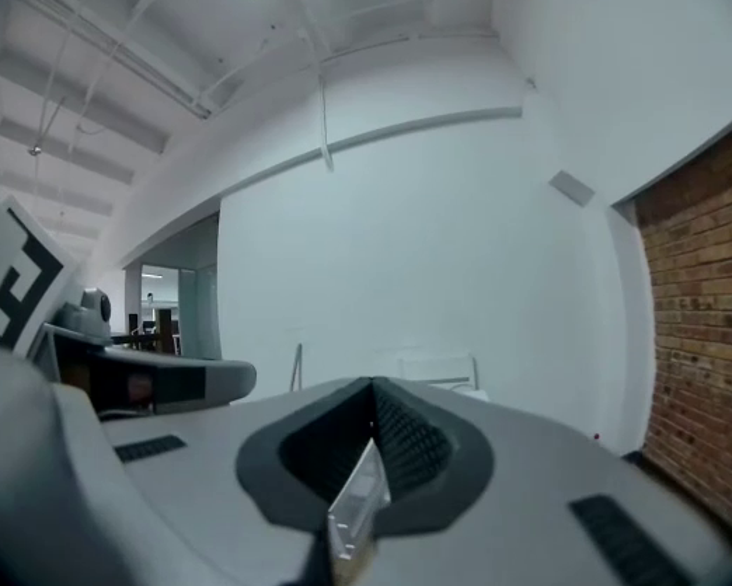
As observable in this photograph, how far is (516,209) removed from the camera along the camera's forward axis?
85.3 cm

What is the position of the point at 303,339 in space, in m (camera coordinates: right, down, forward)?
(-0.355, 0.271, 1.191)

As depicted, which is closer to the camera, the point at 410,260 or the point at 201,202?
the point at 410,260

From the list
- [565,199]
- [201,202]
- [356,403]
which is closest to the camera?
[356,403]

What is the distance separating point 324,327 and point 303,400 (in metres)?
1.097

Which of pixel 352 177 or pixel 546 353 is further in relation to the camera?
pixel 352 177

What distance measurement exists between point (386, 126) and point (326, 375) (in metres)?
1.459

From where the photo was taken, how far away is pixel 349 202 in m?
1.116

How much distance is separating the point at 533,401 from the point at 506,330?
39.6 cm

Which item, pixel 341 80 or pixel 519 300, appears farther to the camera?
pixel 341 80

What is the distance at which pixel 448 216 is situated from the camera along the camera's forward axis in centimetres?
95.9

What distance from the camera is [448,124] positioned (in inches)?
37.26

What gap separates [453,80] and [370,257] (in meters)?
1.255

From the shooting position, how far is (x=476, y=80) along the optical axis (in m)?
0.833

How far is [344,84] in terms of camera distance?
3.600ft

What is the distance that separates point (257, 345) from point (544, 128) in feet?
7.083

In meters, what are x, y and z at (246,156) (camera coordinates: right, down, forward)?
(-0.961, -1.048, 1.342)

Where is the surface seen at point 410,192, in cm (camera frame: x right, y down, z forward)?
(23.1, -52.2, 101.6)

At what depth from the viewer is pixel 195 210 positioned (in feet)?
5.175

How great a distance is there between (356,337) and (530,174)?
4.124 feet

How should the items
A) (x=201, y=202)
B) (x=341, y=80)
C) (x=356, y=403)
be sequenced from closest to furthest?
(x=356, y=403), (x=341, y=80), (x=201, y=202)

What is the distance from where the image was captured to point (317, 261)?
1170 mm

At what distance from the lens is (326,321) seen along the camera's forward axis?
3.772 ft
